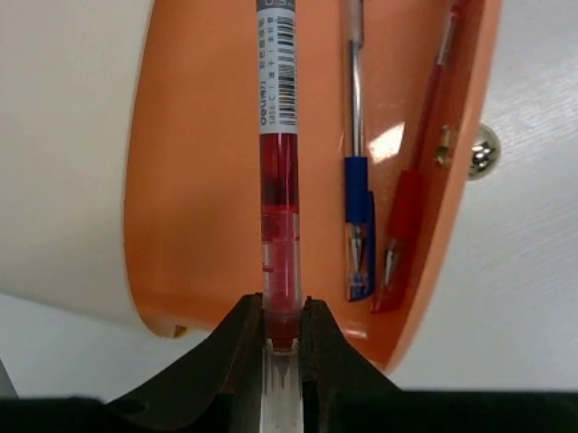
**Question:** How far does the blue pen seen at (354,149) lie from the point of view of this shot? Not visible? Then just say "absent".
**Answer:** 9.0 inches

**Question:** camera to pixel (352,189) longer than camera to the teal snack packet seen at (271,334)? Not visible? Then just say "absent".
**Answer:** absent

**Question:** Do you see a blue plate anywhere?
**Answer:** no

**Question:** Give the pixel coordinates of a red pen. Not visible? Then just say "absent".
**Answer:** (277,123)

